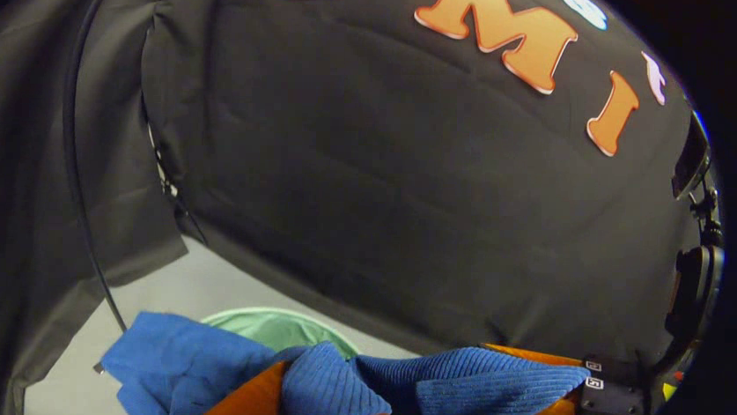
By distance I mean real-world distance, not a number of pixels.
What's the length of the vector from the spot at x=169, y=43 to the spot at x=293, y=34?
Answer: 37.1 cm.
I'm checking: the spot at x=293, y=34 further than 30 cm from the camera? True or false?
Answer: True.
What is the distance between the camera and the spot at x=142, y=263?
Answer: 64.4 cm.
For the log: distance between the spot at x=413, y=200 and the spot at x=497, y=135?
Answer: 27.9 cm.
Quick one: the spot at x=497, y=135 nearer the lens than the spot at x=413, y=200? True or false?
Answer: True.
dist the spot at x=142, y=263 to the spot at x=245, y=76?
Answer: 70.0 cm.
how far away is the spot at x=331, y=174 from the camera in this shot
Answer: 68.5 cm.
